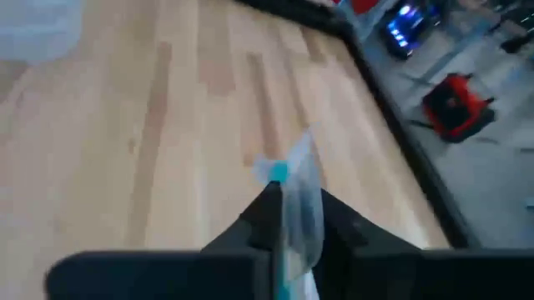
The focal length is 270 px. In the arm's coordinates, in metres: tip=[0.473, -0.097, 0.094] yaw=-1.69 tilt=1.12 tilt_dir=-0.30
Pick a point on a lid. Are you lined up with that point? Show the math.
Lid: pixel (298, 207)
Spot straight below the gripper: (240, 261)
Error right in the picture: about -0.007 m, after correcting for the viewing angle (in raw pixels, the point is right of the landing spot)
Error up in the picture: about -0.015 m, after correcting for the viewing angle (in raw pixels, the point is above the landing spot)
Picture right, in the arm's axes = (cos(yaw), sin(yaw)) = (cos(-1.69), sin(-1.69)) = (-0.119, -0.993)
Picture up, in the arm's axes = (-sin(yaw), cos(yaw)) = (0.993, -0.119)
Move = error right * picture right + error up * picture up = -0.007 * (-0.119, -0.993) + (-0.015) * (0.993, -0.119) = (-0.014, 0.009) m
Target = tip + move = (0.473, -0.097) + (-0.014, 0.009) = (0.459, -0.088) m
Length of the move = sqrt((-0.014)^2 + 0.009^2) = 0.017 m
Lined up (within 0.02 m)? 0.017 < 0.02, so yes
